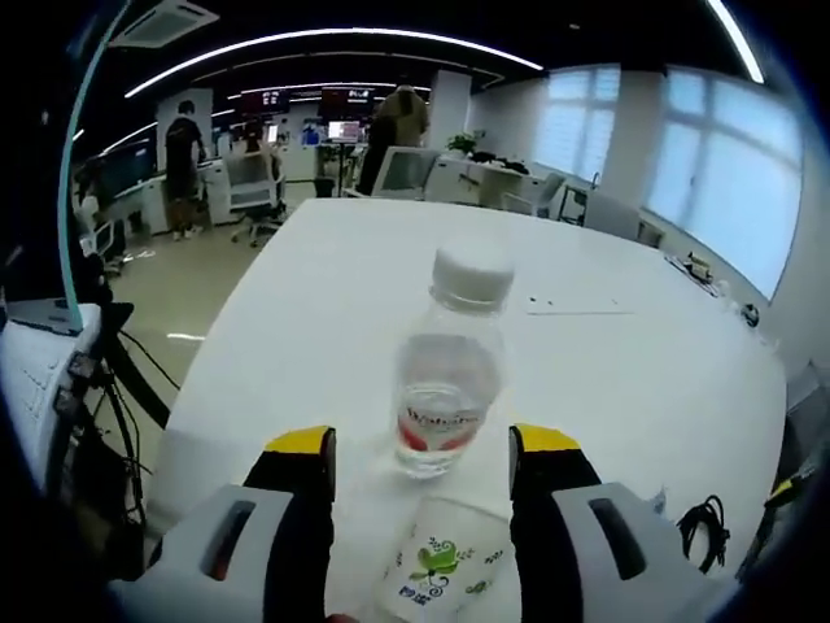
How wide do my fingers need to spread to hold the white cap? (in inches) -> 1.2 inches
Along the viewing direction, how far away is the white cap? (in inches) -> 3.8 inches
